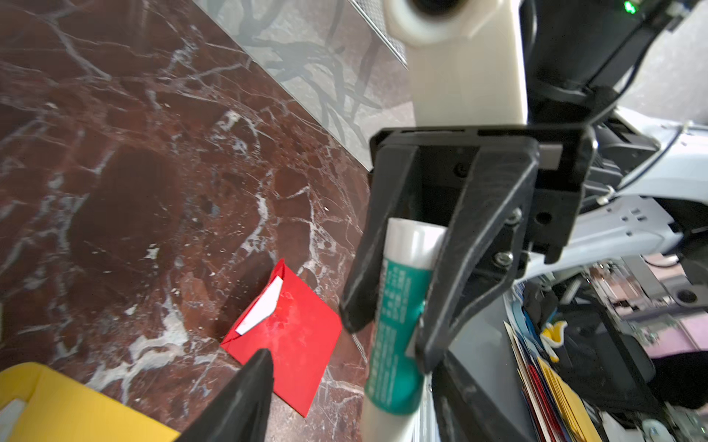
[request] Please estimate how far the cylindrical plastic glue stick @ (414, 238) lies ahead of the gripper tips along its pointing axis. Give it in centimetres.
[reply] 1.3 centimetres.
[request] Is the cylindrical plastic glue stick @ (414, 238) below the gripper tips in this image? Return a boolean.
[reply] False.
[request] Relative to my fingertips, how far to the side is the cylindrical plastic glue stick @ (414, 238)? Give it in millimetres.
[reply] 22 millimetres to the right.
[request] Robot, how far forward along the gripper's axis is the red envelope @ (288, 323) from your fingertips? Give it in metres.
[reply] 0.140 metres.
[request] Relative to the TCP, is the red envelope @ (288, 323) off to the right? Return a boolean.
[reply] False
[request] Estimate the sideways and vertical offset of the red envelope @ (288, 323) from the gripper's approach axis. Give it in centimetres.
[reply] 7.2 centimetres to the left, 13.7 centimetres down.
